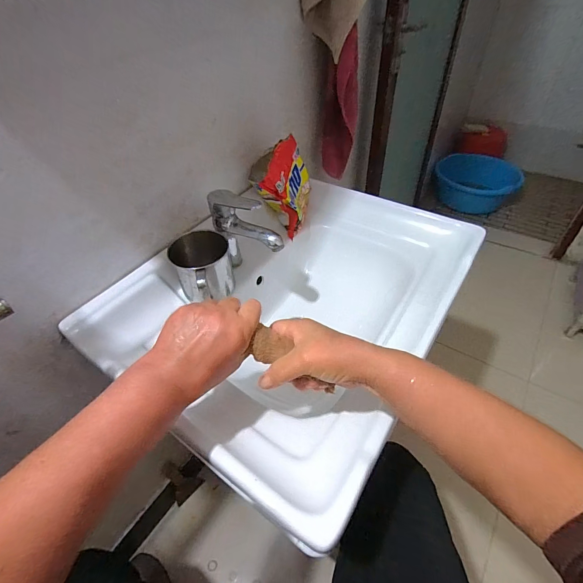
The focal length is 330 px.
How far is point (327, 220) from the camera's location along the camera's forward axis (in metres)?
0.751

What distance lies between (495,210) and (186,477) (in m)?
2.122

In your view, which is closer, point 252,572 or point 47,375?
point 47,375

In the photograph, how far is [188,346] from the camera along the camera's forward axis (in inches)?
13.54

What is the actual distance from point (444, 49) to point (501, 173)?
0.842m

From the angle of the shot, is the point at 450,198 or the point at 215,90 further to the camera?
the point at 450,198

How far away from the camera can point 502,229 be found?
6.277 feet

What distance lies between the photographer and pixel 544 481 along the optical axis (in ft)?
0.863

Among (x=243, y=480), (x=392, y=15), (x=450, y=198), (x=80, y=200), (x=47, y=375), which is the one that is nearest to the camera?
(x=243, y=480)

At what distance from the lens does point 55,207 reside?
44.6cm

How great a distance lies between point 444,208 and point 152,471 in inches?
82.59

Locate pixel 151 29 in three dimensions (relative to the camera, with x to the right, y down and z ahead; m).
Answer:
(-0.197, -0.369, 0.460)

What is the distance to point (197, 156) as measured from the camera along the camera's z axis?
1.983ft

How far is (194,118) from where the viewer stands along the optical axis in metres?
0.572

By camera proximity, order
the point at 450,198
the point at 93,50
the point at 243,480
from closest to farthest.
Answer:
the point at 243,480 → the point at 93,50 → the point at 450,198

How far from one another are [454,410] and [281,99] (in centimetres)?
70.3

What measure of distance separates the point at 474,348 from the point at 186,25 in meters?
1.348

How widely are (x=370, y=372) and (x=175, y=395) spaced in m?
0.199

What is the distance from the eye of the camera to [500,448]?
28.3 centimetres

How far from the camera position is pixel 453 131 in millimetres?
2358

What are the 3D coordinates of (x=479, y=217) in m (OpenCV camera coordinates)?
(1.149, -0.451, 1.999)

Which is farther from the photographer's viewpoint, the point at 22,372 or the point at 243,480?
the point at 22,372

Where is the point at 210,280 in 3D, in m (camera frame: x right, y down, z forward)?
(-0.141, -0.019, 0.570)
